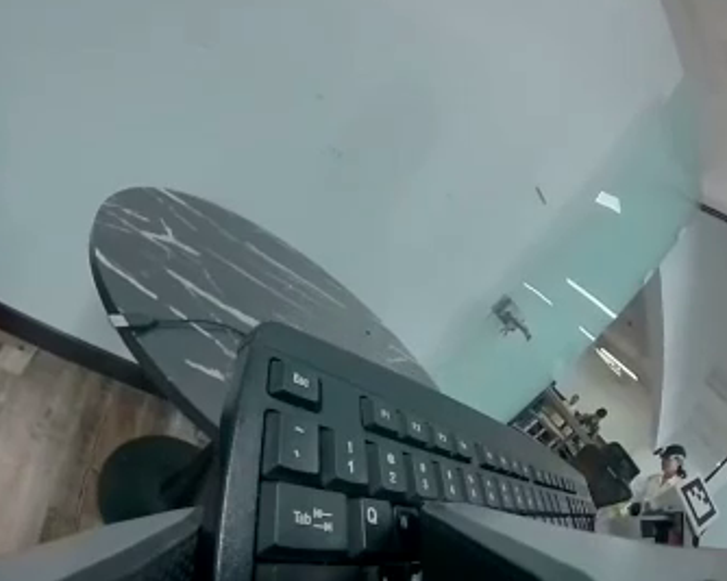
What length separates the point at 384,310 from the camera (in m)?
1.153

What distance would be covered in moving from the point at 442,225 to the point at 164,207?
0.832m

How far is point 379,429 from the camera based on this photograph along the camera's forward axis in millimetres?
106

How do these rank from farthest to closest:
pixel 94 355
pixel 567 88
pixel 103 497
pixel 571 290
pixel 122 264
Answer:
pixel 571 290 → pixel 567 88 → pixel 94 355 → pixel 103 497 → pixel 122 264

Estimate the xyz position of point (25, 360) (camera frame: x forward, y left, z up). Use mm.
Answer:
(687, 1029, -168)

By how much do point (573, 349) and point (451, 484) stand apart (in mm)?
1976

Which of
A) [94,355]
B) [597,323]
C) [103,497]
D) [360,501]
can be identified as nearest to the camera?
[360,501]

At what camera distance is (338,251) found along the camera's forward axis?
1000 millimetres

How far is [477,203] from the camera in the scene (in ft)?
3.577

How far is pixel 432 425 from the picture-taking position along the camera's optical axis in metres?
0.121

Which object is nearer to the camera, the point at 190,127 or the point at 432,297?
the point at 190,127

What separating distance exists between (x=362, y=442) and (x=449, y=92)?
1.040 m

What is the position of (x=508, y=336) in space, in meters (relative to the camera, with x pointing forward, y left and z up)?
(1.443, -0.659, -0.192)

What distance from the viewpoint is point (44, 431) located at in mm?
585

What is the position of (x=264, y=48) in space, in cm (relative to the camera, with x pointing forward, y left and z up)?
(70.1, 21.7, 58.8)

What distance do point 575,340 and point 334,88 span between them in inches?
66.16

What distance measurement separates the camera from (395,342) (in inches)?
34.30

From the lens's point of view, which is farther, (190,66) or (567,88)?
(567,88)

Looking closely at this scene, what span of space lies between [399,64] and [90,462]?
1354 millimetres

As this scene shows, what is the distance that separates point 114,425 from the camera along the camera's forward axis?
77.5cm

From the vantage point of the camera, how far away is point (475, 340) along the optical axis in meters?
1.381

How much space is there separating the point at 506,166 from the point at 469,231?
0.249 m

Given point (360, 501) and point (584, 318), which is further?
point (584, 318)
